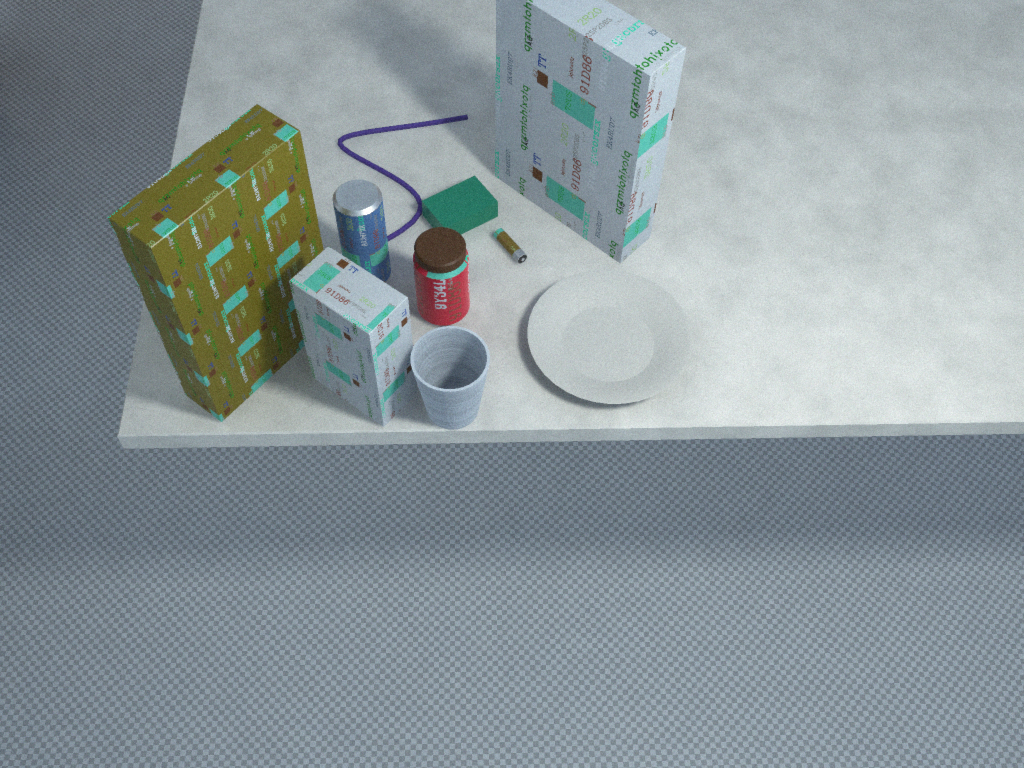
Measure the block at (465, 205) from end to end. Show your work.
Real size ≈ 8.3 cm
Edge pixels: (429, 223), (490, 194)
Size in pixels = √((490 - 429)² + (223 - 194)²) = 68 px
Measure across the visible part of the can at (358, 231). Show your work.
Real size ≈ 5.1 cm
Edge pixels: (339, 234), (385, 228)
Size in pixels = √((385 - 339)² + (234 - 228)²) = 46 px
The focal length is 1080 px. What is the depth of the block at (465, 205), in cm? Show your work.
Depth = focal length × real size / size in pixels = 1080 × 8.3 / 68 = 131.8 cm
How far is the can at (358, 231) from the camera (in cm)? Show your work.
Depth = focal length × real size / size in pixels = 1080 × 5.1 / 46 = 119.7 cm
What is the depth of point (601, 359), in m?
1.20
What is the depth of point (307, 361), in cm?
119.9
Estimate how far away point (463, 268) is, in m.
1.16
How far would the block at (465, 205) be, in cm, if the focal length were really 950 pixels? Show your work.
Depth = focal length × real size / size in pixels = 950 × 8.3 / 68 = 116.0 cm
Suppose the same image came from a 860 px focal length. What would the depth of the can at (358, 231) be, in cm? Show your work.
Depth = focal length × real size / size in pixels = 860 × 5.1 / 46 = 95.3 cm
